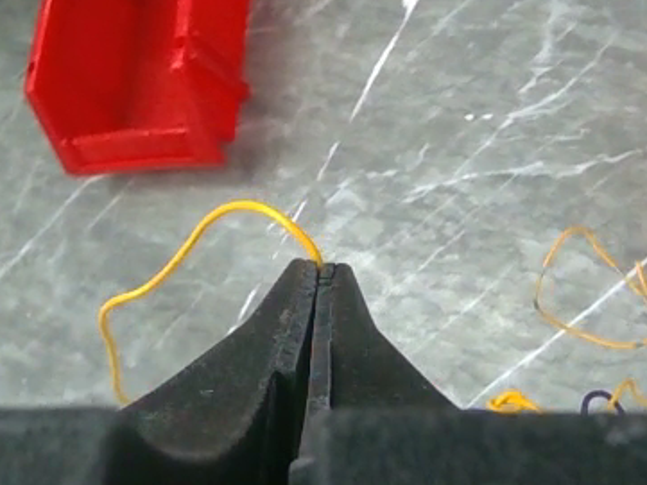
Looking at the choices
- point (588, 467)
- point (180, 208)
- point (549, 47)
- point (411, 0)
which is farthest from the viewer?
point (180, 208)

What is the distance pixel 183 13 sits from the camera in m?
0.445

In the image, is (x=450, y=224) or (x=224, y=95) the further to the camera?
(x=224, y=95)

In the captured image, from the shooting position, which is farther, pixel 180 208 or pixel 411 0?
pixel 180 208

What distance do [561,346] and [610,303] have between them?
32 millimetres

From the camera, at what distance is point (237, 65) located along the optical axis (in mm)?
509

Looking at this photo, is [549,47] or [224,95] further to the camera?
[224,95]

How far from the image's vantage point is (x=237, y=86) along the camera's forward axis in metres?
0.492

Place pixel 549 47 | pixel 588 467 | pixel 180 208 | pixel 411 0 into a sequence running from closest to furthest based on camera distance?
pixel 588 467 → pixel 549 47 → pixel 411 0 → pixel 180 208

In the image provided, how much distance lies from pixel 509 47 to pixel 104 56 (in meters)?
0.279

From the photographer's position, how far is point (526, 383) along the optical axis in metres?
0.393

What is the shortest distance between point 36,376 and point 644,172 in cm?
39.9

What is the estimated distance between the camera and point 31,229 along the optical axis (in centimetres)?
56.4

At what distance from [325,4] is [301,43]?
0.031m

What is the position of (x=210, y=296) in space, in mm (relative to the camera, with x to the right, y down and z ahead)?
(-69, 32, 485)

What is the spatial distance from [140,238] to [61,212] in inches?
3.01

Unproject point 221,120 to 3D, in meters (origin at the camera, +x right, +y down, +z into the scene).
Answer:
(-0.064, -0.077, 0.486)

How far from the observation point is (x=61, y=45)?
0.502 m

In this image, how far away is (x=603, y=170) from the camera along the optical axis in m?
0.400

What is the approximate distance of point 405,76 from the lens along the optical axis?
463mm

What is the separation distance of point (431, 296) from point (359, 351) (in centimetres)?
33.3

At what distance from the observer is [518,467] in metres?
0.032

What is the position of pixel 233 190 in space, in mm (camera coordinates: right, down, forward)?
(-57, -34, 497)
